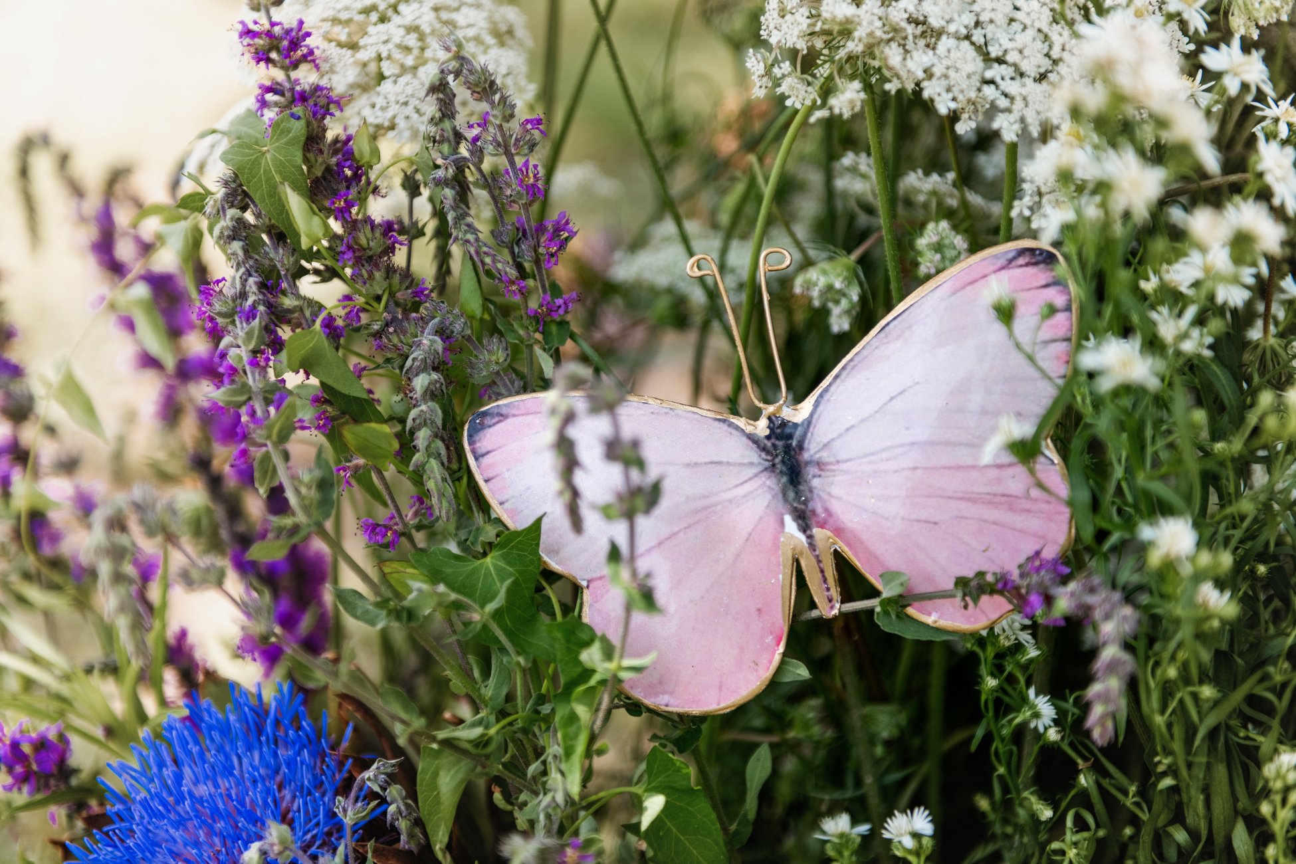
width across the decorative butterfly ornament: 89 mm
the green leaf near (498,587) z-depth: 181 mm
